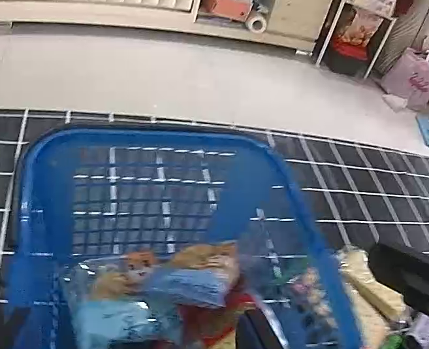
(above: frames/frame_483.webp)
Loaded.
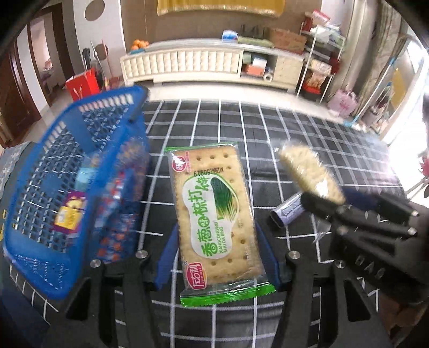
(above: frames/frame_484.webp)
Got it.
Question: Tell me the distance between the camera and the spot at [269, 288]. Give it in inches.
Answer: 3.7 in.

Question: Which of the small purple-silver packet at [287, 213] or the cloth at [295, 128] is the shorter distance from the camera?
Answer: The small purple-silver packet.

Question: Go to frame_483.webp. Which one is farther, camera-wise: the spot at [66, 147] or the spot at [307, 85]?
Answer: The spot at [307, 85].

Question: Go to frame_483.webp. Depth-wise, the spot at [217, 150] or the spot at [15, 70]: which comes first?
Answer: The spot at [217, 150].

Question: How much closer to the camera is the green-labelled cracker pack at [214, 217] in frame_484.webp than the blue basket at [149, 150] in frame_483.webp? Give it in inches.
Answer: 6.4 in.

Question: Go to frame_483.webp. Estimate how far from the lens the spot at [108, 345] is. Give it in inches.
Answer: 9.7 in.

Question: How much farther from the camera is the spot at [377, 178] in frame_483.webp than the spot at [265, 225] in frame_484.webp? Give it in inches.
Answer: 16.8 in.

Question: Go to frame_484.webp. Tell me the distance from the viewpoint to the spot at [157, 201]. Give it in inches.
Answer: 9.0 in.

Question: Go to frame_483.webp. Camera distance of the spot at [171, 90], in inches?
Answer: 51.8 in.

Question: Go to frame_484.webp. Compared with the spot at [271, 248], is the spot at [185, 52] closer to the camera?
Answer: No.

